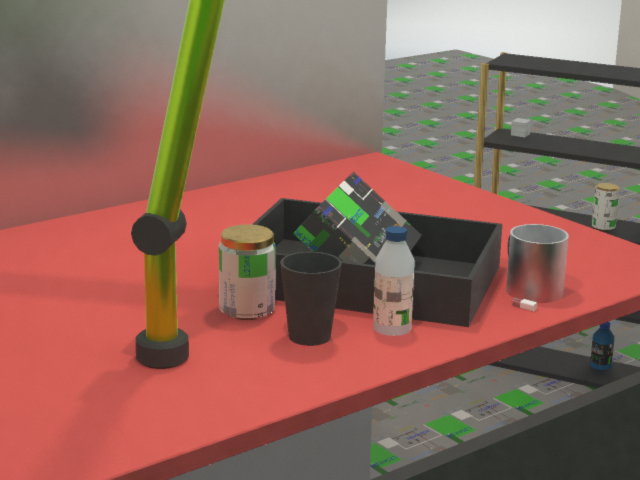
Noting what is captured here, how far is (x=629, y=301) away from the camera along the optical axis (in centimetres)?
198.9

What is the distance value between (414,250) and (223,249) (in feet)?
1.332

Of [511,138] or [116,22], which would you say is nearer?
[116,22]

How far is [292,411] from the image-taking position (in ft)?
5.287

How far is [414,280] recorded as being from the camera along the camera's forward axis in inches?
73.59

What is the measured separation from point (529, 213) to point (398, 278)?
2.063 feet

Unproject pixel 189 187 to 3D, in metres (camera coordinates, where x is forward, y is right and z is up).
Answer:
(2.445, -0.250, 0.101)

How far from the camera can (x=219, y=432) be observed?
1.557 metres

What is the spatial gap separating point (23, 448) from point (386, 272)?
0.569 metres

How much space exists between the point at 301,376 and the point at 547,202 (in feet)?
12.157

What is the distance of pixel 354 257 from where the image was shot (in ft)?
6.305

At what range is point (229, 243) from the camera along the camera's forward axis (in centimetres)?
184.1

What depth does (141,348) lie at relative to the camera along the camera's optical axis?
1714 millimetres

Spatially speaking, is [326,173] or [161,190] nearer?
[161,190]

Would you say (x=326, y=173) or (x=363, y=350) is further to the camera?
(x=326, y=173)

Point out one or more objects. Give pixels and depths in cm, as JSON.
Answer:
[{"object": "jar", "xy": [247, 272], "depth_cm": 184.4}, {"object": "mug", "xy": [536, 262], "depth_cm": 193.7}]

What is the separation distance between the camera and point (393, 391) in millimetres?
1708

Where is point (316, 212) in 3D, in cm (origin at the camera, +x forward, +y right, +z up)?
(191.7, -0.5, 4.1)
